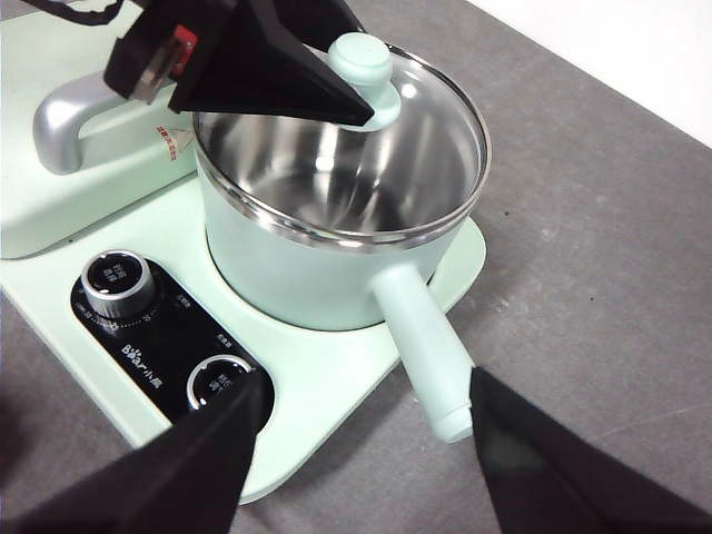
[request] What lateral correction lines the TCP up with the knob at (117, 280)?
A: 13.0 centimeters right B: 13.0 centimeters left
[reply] B
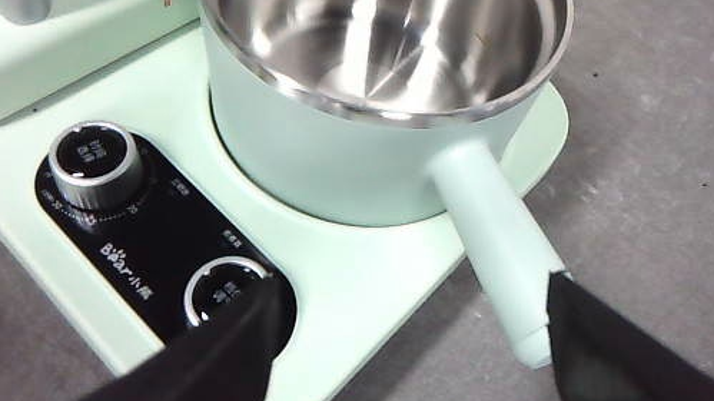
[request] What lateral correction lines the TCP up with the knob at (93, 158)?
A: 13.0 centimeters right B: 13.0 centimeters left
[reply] B
